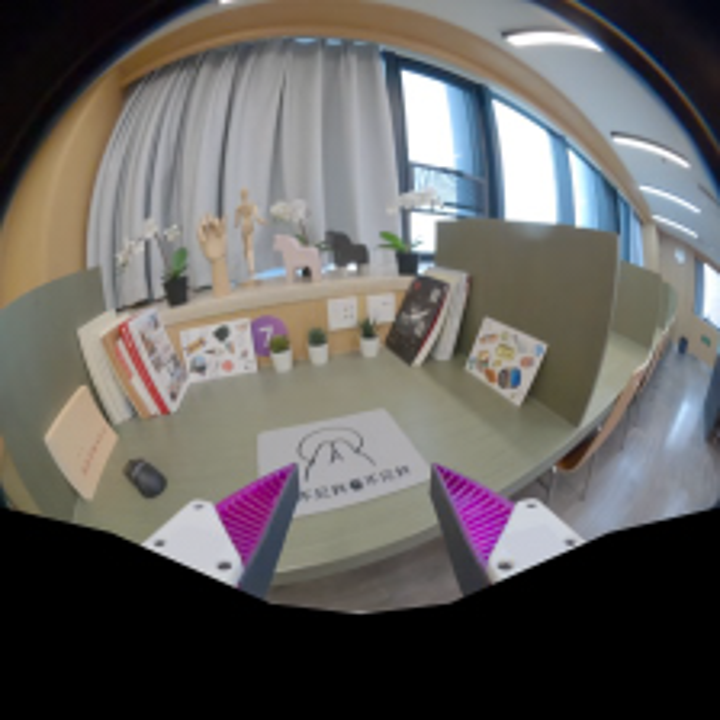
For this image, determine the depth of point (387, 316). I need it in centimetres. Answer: Around 84.0 cm
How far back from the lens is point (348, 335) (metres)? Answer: Around 0.823 m
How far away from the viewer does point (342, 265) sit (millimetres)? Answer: Around 816 mm
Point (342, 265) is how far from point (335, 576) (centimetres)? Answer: Around 109.5 cm
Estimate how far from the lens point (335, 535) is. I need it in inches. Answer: Around 12.1 in
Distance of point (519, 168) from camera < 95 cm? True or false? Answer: False
